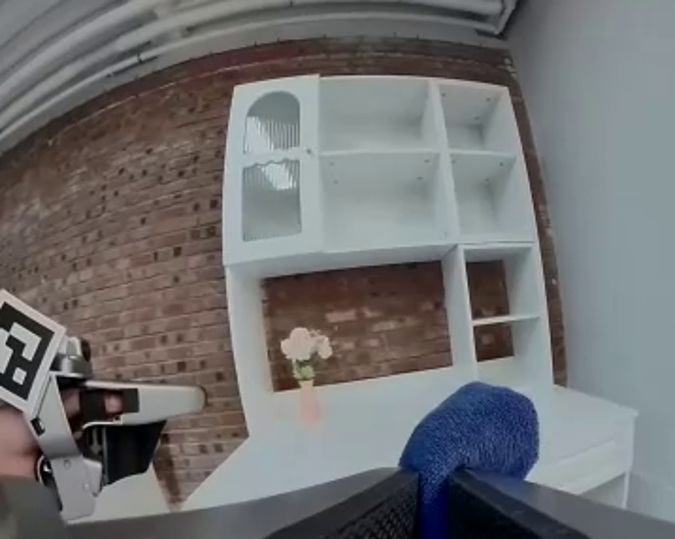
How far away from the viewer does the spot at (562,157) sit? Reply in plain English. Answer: The range from the camera to the spot at (562,157) is 0.946 meters.
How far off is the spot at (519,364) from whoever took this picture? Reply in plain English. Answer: The spot at (519,364) sits 0.898 meters from the camera.
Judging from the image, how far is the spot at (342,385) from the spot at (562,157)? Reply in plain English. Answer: The segment joining the spot at (342,385) and the spot at (562,157) has a length of 1.302 meters.
